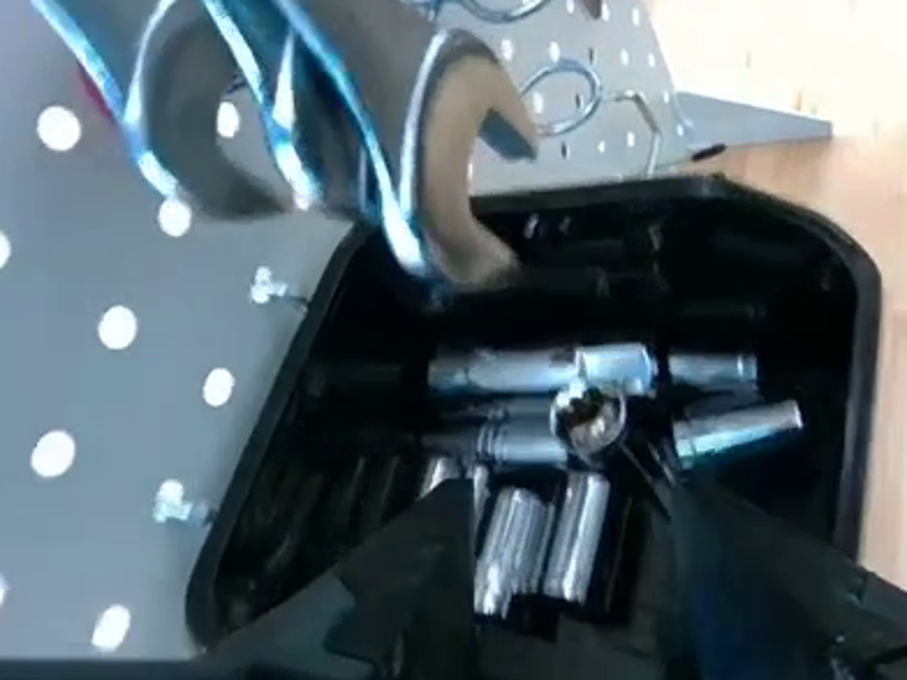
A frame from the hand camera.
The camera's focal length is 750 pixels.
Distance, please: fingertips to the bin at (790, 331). About 0.068 m.
